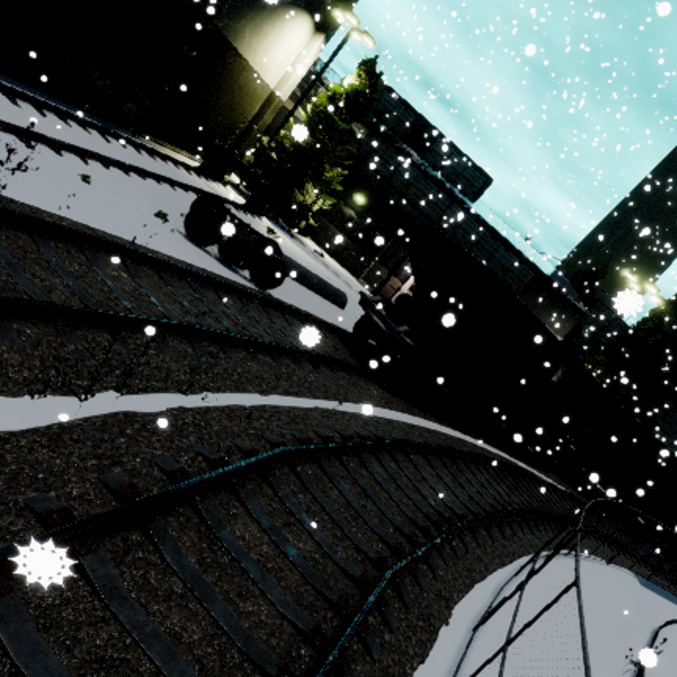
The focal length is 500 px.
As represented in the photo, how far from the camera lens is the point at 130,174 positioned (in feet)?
46.8

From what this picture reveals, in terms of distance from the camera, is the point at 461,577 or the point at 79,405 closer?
the point at 79,405

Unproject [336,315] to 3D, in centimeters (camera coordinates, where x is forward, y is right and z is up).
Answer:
(1831, 0, 78)

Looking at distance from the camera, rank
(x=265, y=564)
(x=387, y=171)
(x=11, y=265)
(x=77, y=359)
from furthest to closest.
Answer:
(x=387, y=171), (x=11, y=265), (x=77, y=359), (x=265, y=564)

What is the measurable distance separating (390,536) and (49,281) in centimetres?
580

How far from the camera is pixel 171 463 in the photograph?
5436 mm

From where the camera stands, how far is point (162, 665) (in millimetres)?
3615

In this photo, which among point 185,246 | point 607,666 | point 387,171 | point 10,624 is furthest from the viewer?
point 387,171

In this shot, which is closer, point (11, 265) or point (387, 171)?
point (11, 265)

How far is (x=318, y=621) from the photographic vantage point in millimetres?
4961

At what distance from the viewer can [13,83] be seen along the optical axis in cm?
1423

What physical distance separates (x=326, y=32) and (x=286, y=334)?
70.2 feet

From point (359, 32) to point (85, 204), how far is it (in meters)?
20.1

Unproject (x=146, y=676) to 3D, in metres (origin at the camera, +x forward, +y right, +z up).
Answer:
(3.52, -1.30, -2.33)

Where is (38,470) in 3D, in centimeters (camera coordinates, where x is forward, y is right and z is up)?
(439, -246, -111)

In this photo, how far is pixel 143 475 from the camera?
5.08 metres

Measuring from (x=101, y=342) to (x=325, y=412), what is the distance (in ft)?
14.8

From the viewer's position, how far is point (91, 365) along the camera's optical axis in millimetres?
6131

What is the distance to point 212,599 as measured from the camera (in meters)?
4.35

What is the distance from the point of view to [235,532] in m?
5.29

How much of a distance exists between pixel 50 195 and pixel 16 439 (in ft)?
21.7

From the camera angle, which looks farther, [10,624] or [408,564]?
[408,564]

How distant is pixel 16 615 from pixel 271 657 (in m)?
1.95
